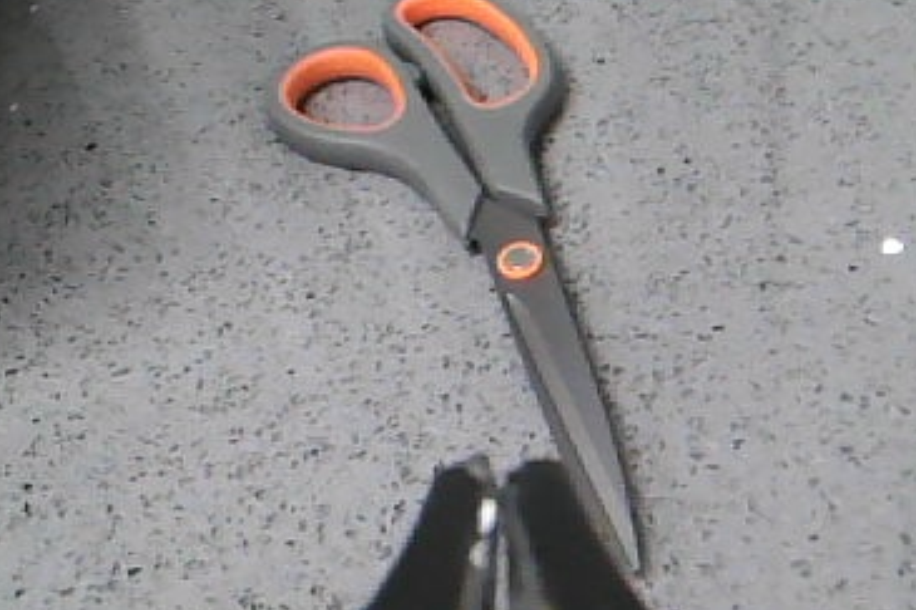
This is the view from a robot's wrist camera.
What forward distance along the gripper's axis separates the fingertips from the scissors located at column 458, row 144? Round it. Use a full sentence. The approach-axis offset between the TCP and the scissors located at column 458, row 144 is 22 cm.
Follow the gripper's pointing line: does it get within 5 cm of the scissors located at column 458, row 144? Yes
